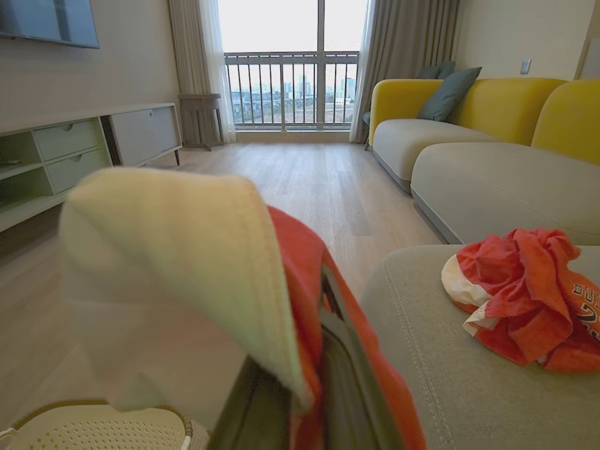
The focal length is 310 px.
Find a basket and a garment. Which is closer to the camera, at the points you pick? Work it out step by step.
Basket: at (70, 425), depth ≈ 51.0 cm
Garment: at (545, 319), depth ≈ 29.3 cm
Depths: 29.3 < 51.0
Closer: garment
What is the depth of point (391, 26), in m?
3.379
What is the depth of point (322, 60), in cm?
380.1
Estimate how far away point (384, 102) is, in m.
2.839
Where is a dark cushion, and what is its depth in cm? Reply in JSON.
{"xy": [445, 99], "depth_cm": 240.2}
